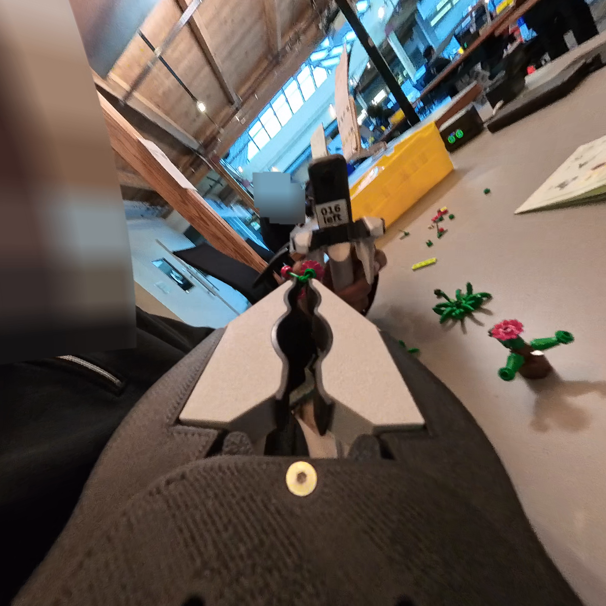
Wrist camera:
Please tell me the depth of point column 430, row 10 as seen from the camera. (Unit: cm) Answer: approximately 483.6 centimetres
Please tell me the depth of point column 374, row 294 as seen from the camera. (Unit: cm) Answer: approximately 30.3 centimetres
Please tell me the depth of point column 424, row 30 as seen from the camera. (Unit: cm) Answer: approximately 496.9 centimetres
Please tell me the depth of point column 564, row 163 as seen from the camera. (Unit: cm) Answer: approximately 27.5 centimetres
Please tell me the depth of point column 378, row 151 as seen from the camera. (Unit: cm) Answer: approximately 141.1 centimetres
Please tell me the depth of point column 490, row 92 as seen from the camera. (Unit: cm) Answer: approximately 59.0 centimetres
